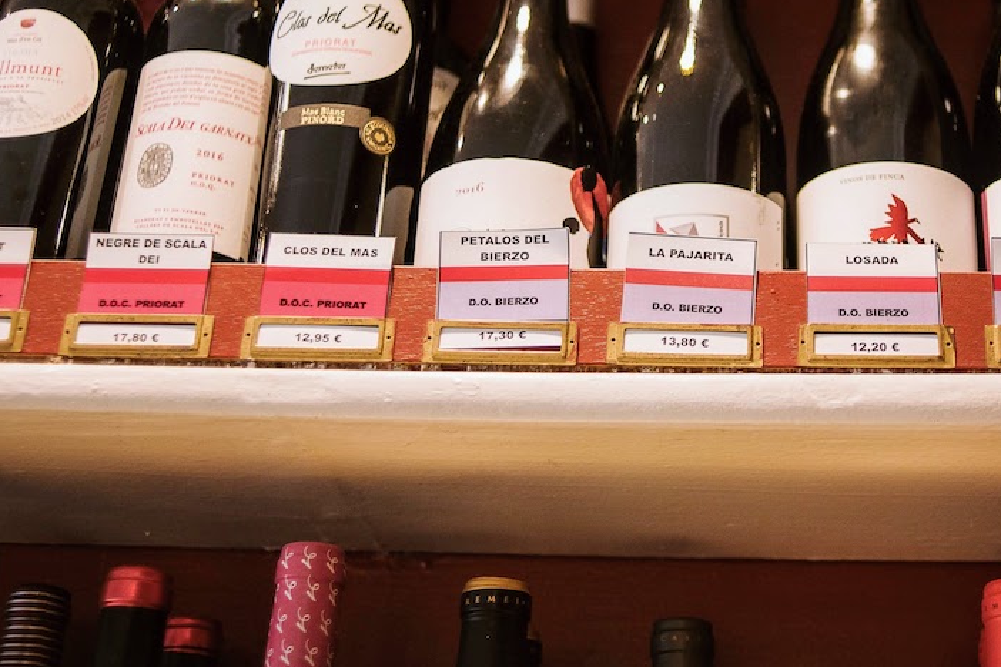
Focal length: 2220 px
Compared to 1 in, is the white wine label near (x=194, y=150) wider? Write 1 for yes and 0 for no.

1

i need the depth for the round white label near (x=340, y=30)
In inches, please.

46.6 in

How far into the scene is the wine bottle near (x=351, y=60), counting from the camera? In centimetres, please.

117.8 cm

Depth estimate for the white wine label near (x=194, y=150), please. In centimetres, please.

114.3 cm

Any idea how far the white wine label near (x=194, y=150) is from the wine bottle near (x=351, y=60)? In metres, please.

0.095 m

